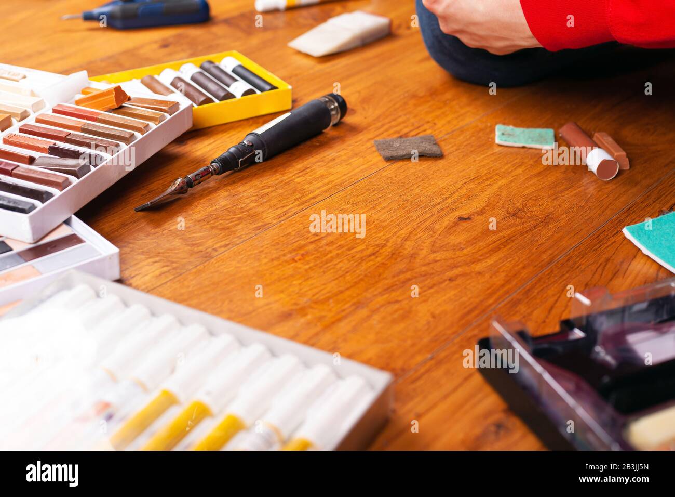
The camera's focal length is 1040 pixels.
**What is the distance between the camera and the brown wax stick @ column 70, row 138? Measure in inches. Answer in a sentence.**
From the lens, the brown wax stick @ column 70, row 138 is about 25.8 inches away.

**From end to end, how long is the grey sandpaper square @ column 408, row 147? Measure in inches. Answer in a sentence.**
End to end, the grey sandpaper square @ column 408, row 147 spans about 1.8 inches.

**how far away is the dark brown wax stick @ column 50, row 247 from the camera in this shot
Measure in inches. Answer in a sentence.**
The z-distance from the camera to the dark brown wax stick @ column 50, row 247 is 23.6 inches.

